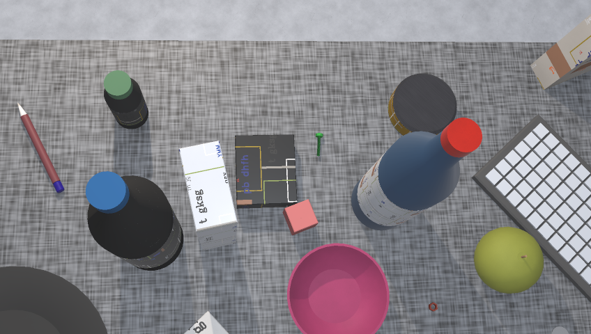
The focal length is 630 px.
So how far is the can at x=421, y=105 from the bottle at x=125, y=99? Report lengths in centimeters.
36.9

So how far is pixel x=553, y=30 from pixel x=390, y=78? Report lengths in centimeters.
130.0

So how far is the cube at x=300, y=217 from the box at x=209, y=195? Report lengths in centimeters.
17.4

So how far is pixel x=51, y=258 from pixel x=479, y=170? Report lengths in centimeters.
54.7

